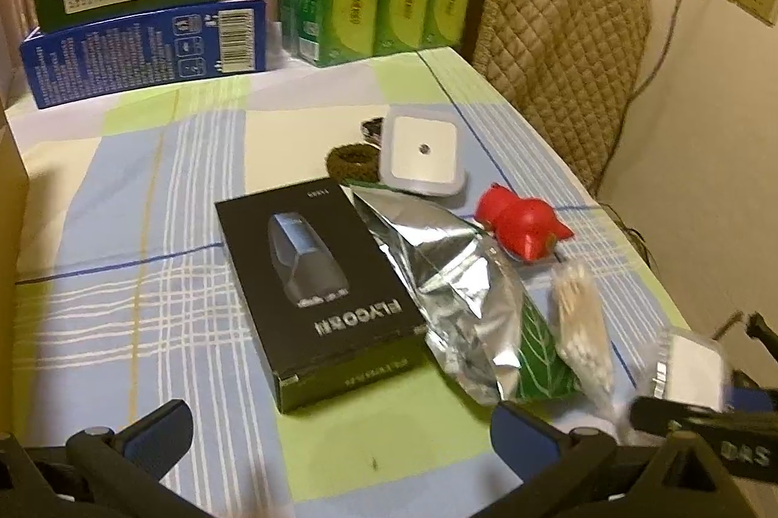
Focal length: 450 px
Were the photo printed and hung upside down on a wall, which of the foil pouch or the red toy would be seen nearer the ceiling?
the foil pouch
Measuring sideways from the red toy, which edge of the frame, right or left, could a ruler reach in the shortest distance?
right
For a person standing where the camera is and facing the same way, which hand, right or left, is farther from the red toy?
left
